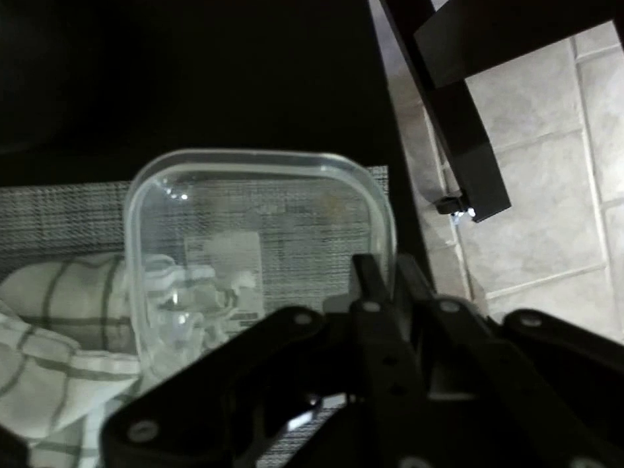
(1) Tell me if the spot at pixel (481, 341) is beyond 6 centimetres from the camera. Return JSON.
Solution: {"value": true}
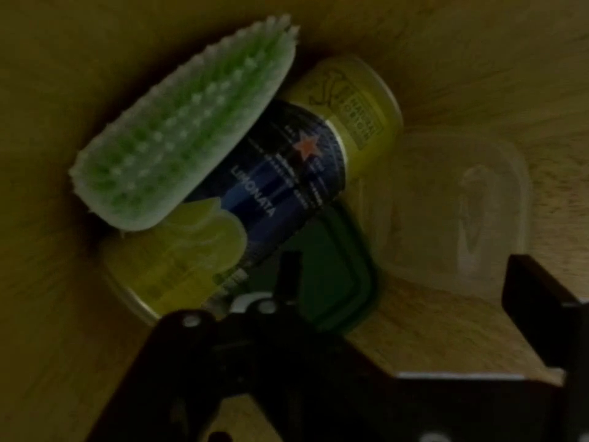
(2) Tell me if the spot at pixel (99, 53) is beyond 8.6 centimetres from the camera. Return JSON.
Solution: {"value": true}
